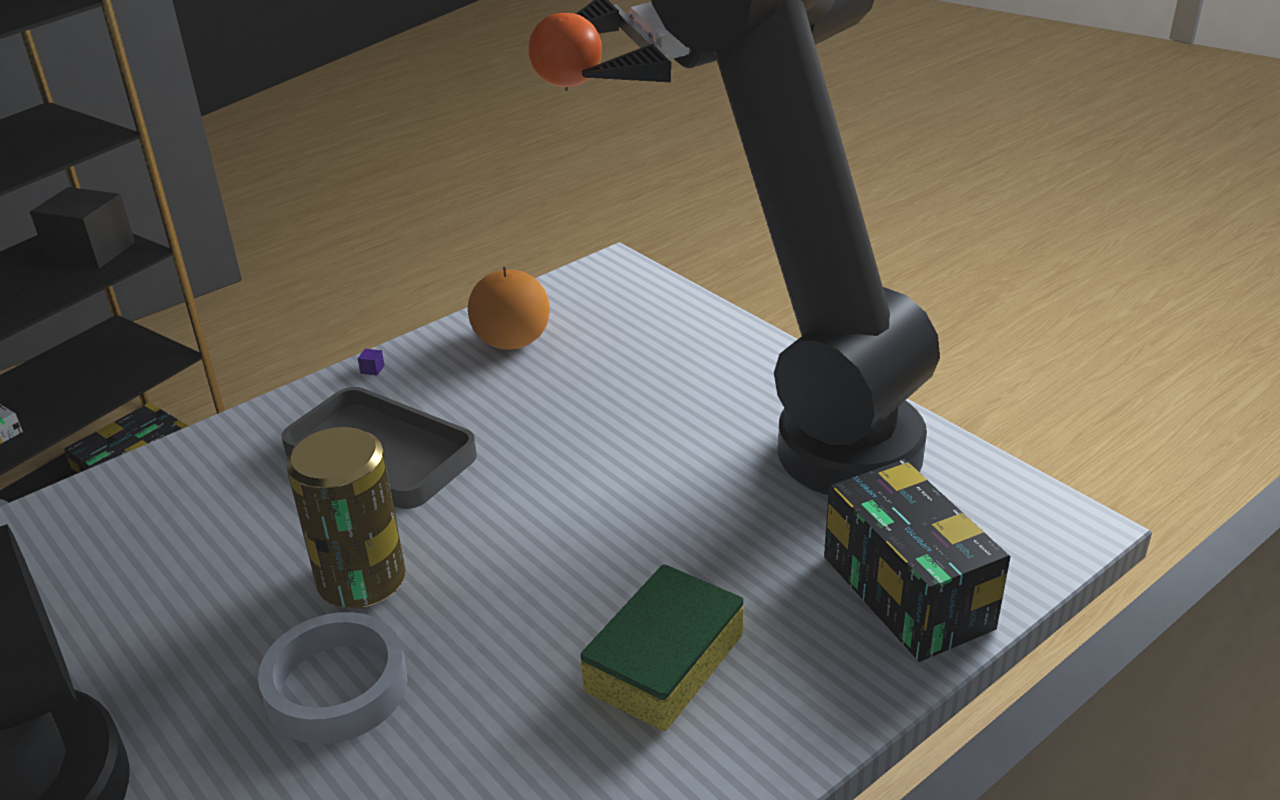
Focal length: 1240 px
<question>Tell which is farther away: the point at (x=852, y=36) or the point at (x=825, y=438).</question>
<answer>point at (x=852, y=36)</answer>
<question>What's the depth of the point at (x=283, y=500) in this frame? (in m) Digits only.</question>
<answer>1.010</answer>
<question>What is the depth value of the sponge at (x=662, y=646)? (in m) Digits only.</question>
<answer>0.817</answer>
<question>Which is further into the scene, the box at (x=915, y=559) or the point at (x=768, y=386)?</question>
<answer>point at (x=768, y=386)</answer>
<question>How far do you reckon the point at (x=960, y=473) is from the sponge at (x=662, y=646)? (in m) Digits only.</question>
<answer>0.330</answer>
